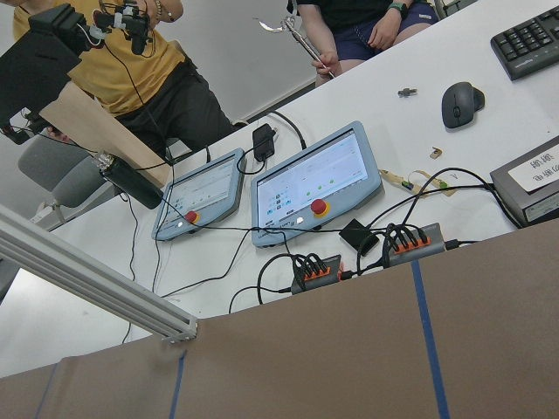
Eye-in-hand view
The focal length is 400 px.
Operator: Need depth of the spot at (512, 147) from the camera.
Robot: 0.658 m
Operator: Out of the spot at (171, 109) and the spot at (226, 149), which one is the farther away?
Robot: The spot at (171, 109)
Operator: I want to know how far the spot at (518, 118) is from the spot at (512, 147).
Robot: 0.063 m
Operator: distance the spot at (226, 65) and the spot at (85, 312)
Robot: 1.738 m
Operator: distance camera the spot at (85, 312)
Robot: 1.137 m
